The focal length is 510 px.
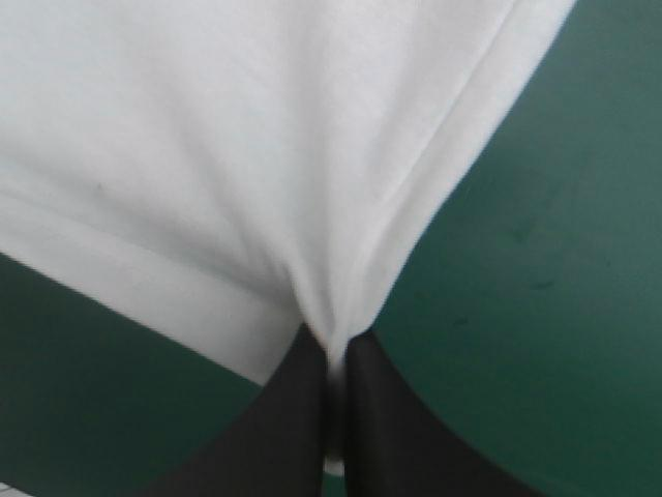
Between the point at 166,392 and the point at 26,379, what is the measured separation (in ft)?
0.203

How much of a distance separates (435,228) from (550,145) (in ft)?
0.149

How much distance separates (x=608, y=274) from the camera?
0.586 feet

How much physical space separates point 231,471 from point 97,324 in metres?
0.163

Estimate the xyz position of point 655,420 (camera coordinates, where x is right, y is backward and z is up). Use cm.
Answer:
(12.3, -19.5, -7.4)

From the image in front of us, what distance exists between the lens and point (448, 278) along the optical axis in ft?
0.608

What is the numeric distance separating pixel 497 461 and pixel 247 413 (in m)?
0.166

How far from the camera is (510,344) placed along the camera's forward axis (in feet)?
0.630

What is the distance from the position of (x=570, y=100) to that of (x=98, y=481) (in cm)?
24.8

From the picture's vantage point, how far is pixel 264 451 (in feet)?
0.226

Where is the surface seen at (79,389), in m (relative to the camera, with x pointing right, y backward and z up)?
(-0.107, -0.220, -0.070)

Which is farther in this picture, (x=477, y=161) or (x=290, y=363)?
(x=477, y=161)

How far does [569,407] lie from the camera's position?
198mm

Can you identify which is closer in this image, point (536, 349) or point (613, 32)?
point (613, 32)

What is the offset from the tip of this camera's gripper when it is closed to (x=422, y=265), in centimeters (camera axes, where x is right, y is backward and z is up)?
(3.2, -6.3, 1.7)

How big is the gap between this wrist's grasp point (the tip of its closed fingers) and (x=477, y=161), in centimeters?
8.6

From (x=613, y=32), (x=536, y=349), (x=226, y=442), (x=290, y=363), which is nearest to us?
(x=226, y=442)

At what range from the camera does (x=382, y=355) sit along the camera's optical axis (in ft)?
0.325

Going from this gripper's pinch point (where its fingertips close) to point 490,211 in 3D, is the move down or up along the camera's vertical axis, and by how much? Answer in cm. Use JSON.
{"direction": "up", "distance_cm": 3.7}

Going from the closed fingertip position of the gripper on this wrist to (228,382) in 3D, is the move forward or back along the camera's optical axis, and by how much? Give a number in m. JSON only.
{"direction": "forward", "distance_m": 0.086}

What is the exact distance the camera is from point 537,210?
0.174 meters

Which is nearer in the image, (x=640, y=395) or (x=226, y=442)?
(x=226, y=442)

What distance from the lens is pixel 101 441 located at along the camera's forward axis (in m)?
0.227

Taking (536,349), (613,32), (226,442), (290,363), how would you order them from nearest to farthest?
(226,442)
(290,363)
(613,32)
(536,349)

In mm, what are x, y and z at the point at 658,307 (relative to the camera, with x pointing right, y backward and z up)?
(115, -180, -29)

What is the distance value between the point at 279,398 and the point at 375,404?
1.6 centimetres

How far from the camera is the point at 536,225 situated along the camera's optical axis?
17.6 centimetres
